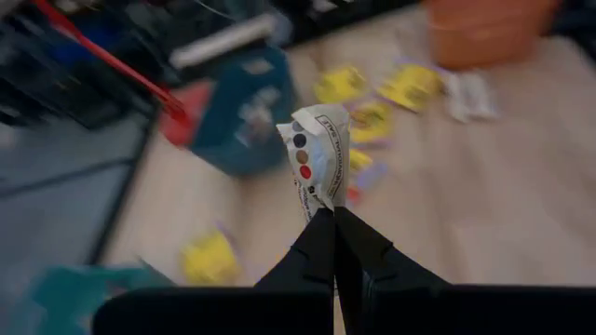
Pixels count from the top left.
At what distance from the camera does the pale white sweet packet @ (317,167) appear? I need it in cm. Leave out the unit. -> 10.6
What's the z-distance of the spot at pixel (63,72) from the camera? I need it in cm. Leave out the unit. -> 237.4
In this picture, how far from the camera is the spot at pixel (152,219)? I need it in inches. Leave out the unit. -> 19.9
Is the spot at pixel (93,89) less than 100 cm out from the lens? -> No.
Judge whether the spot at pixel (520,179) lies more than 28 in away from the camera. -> No.
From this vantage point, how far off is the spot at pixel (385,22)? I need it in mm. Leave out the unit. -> 552
